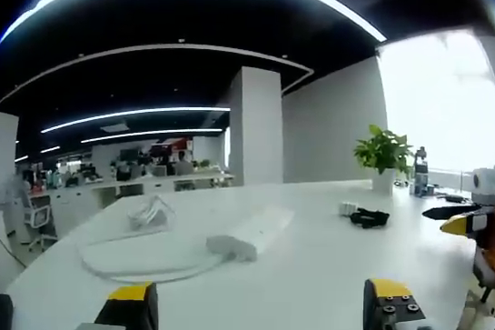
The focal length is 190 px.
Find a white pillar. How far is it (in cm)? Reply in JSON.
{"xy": [256, 159], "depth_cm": 339.0}
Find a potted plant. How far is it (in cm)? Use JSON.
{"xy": [385, 152], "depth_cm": 82.5}
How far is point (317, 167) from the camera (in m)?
3.38
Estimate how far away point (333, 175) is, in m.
3.04
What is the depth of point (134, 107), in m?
3.79
